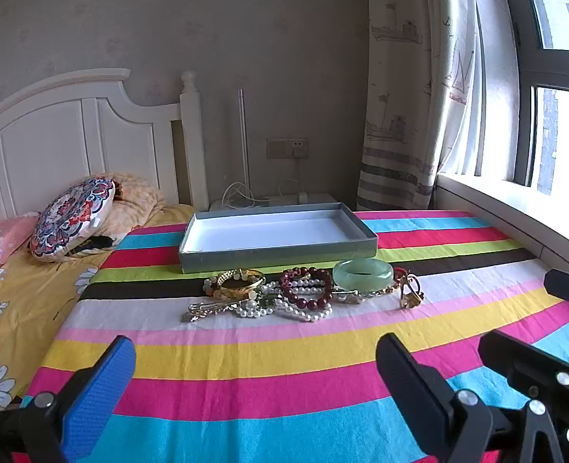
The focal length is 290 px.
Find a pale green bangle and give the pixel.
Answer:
[362, 272]

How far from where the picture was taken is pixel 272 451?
166 millimetres

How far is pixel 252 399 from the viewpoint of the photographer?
210mm

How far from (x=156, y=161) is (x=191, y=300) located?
950 millimetres

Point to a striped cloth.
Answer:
(258, 371)

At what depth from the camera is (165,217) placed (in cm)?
102.6

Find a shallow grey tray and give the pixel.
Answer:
(276,239)

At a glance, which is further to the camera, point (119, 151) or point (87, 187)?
point (119, 151)

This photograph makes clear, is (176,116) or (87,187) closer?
(87,187)

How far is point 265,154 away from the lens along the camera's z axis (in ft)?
3.898

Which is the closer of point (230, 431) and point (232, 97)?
point (230, 431)

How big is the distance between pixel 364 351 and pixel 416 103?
0.867 meters

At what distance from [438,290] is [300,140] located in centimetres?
96.8

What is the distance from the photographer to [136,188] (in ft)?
3.366

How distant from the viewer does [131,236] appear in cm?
53.1

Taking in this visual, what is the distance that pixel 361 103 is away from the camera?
45.83 inches

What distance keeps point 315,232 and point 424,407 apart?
45.7 centimetres

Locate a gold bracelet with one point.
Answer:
(241, 281)

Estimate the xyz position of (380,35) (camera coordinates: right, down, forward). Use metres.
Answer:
(0.365, -0.715, 0.843)

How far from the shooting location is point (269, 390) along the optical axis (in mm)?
220

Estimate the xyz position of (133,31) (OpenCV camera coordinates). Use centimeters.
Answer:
(-60.8, -87.9, 90.4)
